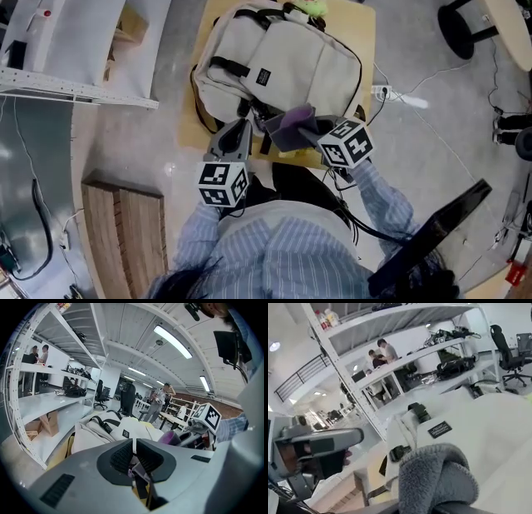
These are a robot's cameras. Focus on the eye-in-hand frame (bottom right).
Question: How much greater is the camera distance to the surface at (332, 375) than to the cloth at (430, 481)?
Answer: 587.1 cm

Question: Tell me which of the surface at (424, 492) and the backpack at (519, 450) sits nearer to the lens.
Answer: The surface at (424, 492)

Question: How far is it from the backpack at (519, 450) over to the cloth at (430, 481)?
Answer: 15.5 cm

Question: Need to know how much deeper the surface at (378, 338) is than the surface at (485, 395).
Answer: 118.5 cm

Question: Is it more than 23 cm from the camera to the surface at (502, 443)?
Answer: No

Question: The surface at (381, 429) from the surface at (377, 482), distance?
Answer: 63.2 cm

